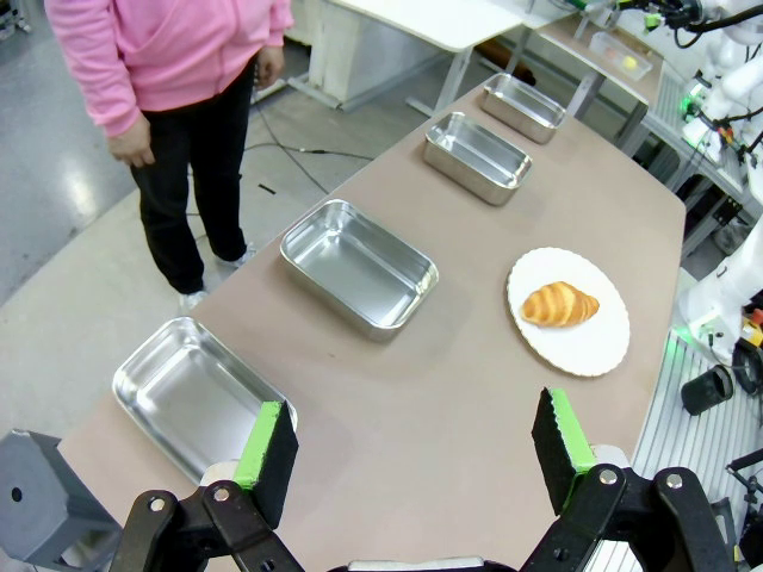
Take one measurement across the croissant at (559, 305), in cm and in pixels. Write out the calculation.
Physical size ≈ 6.6 cm
Endpoints: (559, 281), (559, 327)
Size in pixels = 327 − 281 = 46 px
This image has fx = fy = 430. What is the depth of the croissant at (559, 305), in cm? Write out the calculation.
Distance = focal length × physical size / size in pixels = 430 × 6.6 / 46 = 61.7 cm
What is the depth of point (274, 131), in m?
2.000
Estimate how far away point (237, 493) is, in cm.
9.2
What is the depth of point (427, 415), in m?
0.503
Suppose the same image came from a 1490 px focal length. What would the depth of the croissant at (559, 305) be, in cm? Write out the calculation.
Distance = focal length × physical size / size in pixels = 1490 × 6.6 / 46 = 213.8 cm
